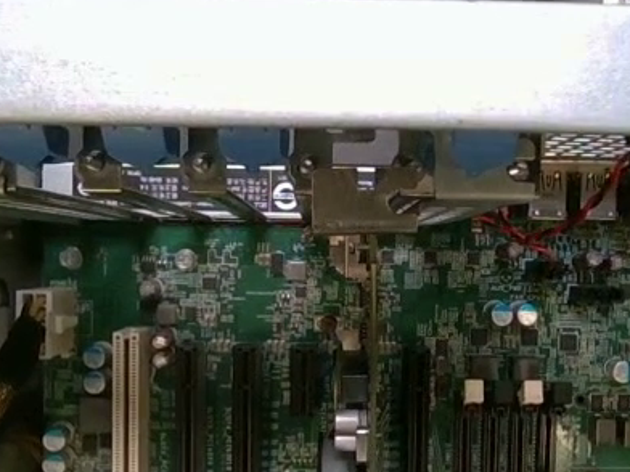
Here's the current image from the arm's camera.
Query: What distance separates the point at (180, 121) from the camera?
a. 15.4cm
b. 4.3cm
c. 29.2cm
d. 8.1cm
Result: d
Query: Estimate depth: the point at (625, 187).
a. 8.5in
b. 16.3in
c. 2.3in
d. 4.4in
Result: a
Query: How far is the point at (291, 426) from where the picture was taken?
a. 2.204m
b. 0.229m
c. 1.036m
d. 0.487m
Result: b
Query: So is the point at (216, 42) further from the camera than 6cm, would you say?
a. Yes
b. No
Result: a
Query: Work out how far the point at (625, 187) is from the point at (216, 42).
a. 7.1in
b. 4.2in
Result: a
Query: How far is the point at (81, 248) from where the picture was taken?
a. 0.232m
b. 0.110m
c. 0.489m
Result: a
